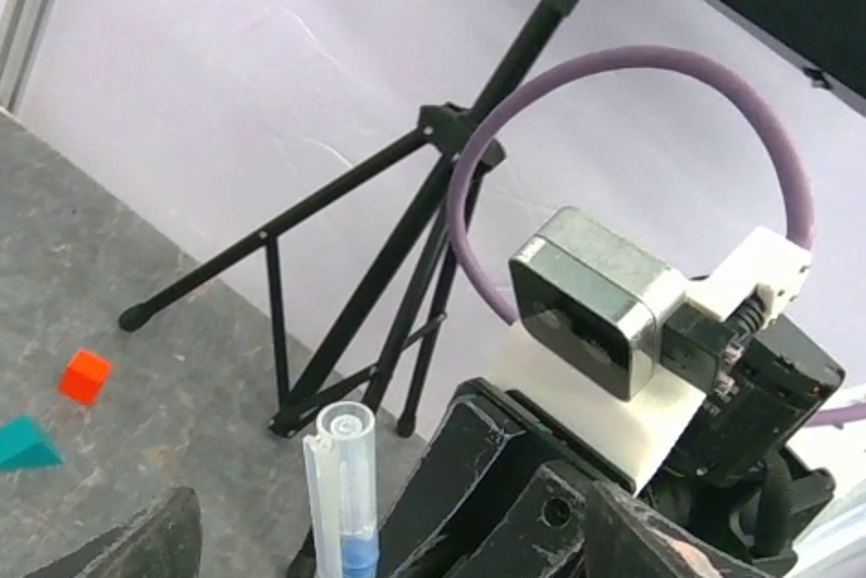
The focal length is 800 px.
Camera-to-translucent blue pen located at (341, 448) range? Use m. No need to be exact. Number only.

0.15

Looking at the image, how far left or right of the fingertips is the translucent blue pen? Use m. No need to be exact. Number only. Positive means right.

-0.01

